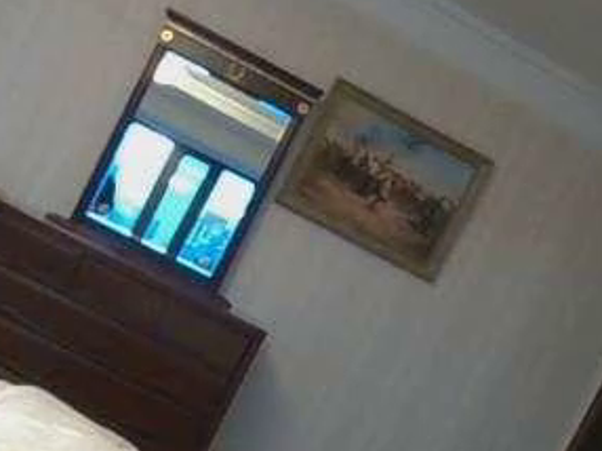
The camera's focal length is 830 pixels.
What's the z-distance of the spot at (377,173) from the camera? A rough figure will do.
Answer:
about 3.7 m
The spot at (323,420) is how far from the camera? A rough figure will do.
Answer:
about 3.7 m
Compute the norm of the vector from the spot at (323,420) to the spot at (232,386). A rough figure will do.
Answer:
about 0.7 m
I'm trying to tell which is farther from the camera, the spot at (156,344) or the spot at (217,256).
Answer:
the spot at (217,256)
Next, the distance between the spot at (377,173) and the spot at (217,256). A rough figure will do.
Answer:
about 0.8 m
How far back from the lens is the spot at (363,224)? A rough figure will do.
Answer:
about 3.7 m
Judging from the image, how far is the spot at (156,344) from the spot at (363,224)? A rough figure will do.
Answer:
about 1.1 m
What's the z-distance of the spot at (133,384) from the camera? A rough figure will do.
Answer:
about 3.1 m
